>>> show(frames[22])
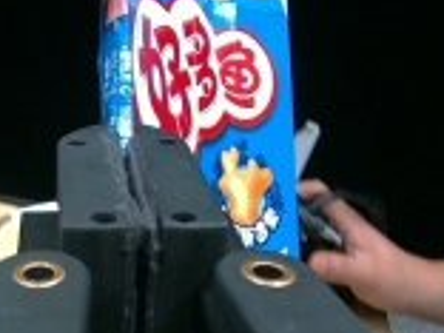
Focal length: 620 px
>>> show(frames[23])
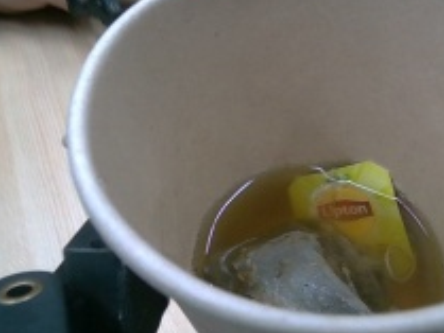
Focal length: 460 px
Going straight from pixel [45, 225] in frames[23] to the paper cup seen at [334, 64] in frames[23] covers 21.9 cm.
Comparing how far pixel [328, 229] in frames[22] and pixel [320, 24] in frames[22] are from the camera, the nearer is pixel [328, 229] in frames[22].
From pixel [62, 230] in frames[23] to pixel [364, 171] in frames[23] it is 20.0 cm.
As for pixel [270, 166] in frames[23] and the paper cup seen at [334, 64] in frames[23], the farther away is pixel [270, 166] in frames[23].
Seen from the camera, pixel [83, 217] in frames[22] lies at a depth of 8.6 cm.
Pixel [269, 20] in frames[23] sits 9.0 cm from the camera.
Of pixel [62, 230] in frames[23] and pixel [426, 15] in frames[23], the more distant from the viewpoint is pixel [62, 230] in frames[23].
